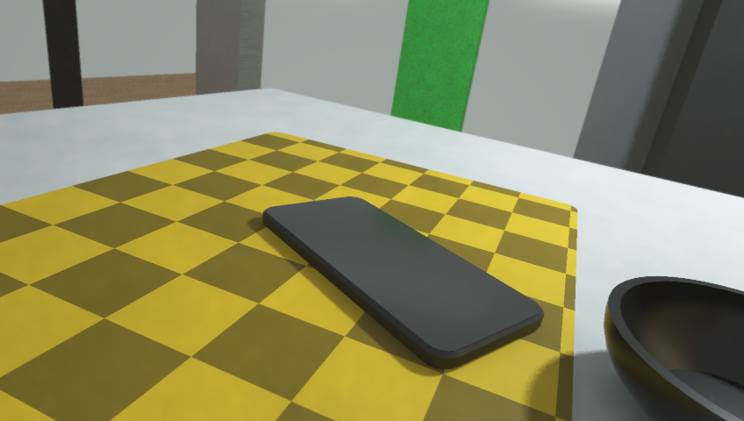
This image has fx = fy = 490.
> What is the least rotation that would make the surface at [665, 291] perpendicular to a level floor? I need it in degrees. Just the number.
8
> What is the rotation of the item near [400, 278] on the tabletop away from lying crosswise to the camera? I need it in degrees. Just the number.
52
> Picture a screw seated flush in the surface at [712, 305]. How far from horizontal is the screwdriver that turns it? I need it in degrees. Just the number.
14
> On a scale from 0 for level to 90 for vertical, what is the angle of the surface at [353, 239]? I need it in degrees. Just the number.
0
